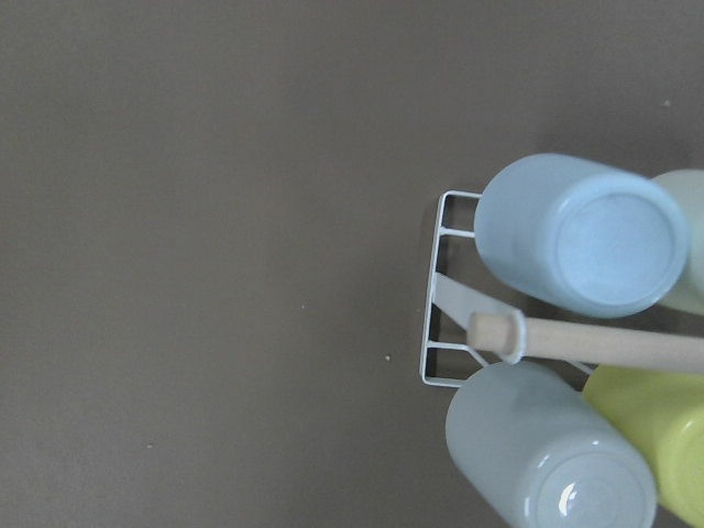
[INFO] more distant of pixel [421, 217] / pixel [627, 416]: pixel [421, 217]
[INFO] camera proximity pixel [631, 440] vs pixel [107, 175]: pixel [631, 440]
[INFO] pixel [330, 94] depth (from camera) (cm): 34.2
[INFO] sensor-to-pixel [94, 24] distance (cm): 33.9
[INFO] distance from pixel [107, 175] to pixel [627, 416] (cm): 33.5
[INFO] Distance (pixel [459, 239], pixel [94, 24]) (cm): 28.3
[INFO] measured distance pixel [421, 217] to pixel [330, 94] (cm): 10.3
